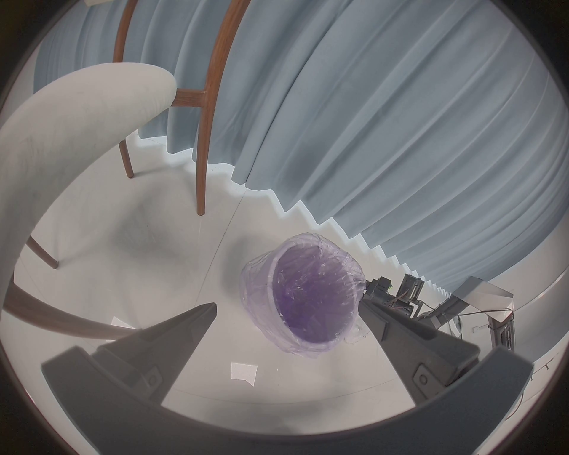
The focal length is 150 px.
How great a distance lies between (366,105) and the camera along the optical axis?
12.39 inches

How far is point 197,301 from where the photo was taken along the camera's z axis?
0.370 meters

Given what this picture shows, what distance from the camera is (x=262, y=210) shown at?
654 millimetres

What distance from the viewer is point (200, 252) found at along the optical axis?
1.452 ft

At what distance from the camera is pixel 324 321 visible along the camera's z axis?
11.59 inches

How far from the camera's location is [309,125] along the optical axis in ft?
1.545

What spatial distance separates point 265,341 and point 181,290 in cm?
28.6

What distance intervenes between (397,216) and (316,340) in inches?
28.48

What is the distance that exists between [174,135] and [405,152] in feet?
3.013

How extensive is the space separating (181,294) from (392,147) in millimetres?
793

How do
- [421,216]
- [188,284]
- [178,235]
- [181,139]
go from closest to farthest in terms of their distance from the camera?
[188,284], [178,235], [181,139], [421,216]

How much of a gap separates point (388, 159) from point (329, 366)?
2.473 ft

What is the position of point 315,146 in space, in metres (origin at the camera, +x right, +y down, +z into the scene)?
(0.108, -0.282, 0.486)

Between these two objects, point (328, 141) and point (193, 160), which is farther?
point (193, 160)

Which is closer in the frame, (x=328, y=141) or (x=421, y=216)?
(x=328, y=141)

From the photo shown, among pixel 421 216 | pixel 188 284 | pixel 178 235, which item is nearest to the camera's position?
pixel 188 284

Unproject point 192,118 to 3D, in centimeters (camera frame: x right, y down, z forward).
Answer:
(-34.5, -41.1, 44.6)

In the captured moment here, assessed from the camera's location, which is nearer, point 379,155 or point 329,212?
point 379,155

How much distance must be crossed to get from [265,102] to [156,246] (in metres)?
0.536

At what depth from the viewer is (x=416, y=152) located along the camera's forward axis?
44.2 centimetres

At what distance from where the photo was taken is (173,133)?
1.503 ft

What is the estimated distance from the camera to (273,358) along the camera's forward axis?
0.374 m

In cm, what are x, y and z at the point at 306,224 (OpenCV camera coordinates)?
(10.9, -1.5, 74.4)
